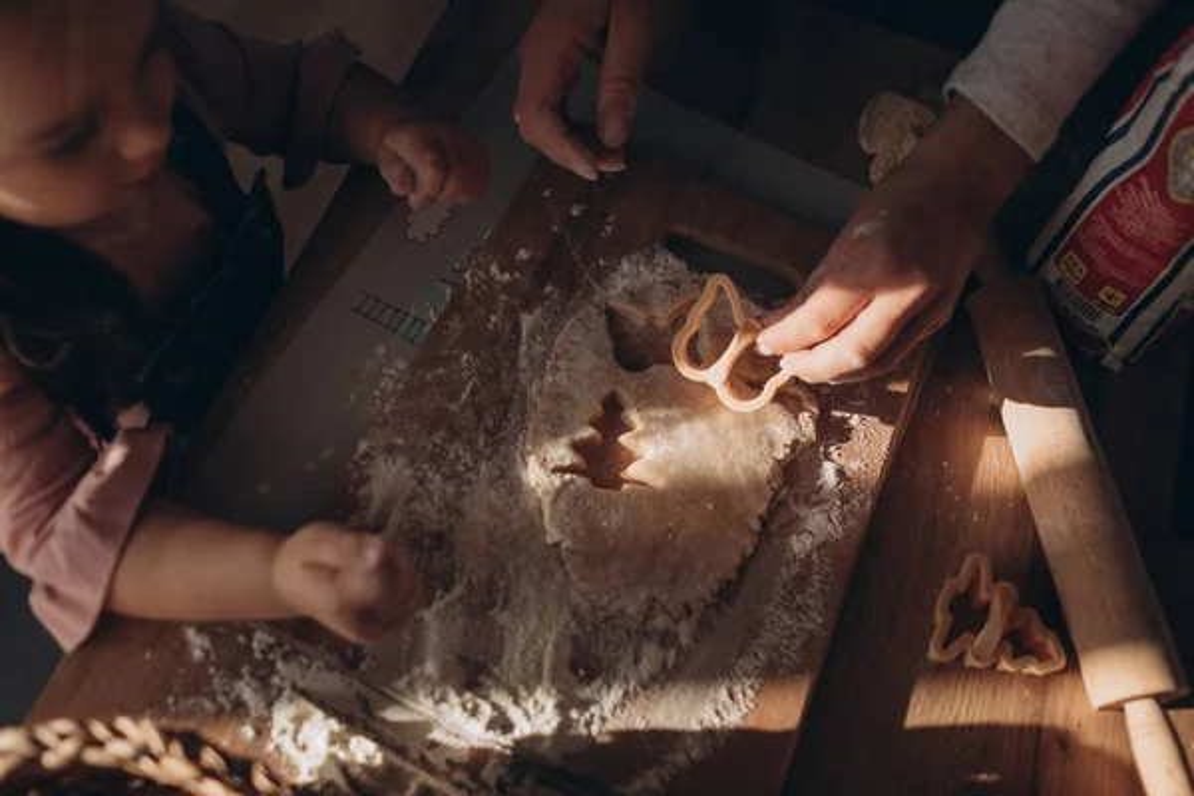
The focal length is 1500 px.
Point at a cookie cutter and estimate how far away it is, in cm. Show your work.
Position in the image: (729, 355)
Opposite edges: (705, 283), (749, 410)
Apparent span = sqrt((749 - 705)^2 + (410 - 283)^2) = 134 px
Physical span ≈ 8.0 cm
Distance = focal length * physical span / apparent span = 1500 * 8.0 / 134 = 89.6 cm
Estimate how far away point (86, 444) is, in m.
0.83
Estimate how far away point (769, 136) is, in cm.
102.5
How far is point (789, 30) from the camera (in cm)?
105.5
